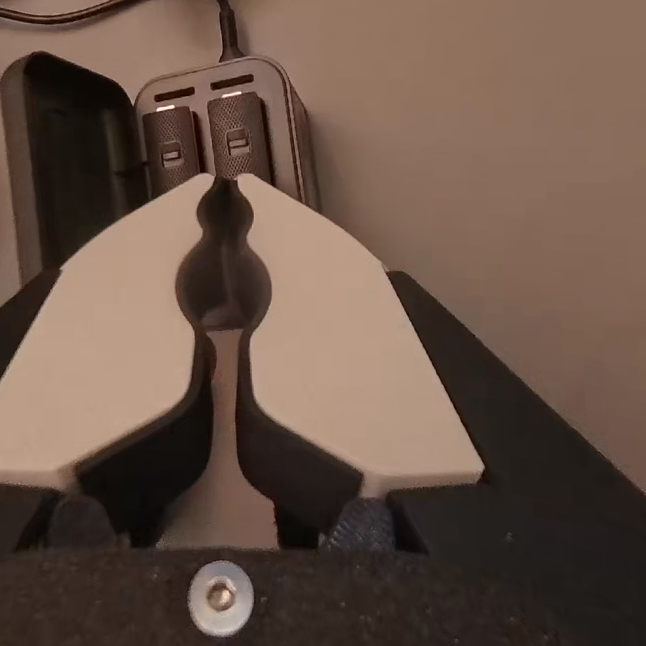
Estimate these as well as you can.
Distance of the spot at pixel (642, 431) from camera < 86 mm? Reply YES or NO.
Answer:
NO
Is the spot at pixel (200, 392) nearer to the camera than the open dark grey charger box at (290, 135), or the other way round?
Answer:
spot at pixel (200, 392)
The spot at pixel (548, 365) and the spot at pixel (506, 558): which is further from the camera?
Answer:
spot at pixel (548, 365)
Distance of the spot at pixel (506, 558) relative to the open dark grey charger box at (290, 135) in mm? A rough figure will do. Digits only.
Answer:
111
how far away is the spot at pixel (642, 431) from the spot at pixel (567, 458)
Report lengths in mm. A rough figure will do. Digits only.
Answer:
138
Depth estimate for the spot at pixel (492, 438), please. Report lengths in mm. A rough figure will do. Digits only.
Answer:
77
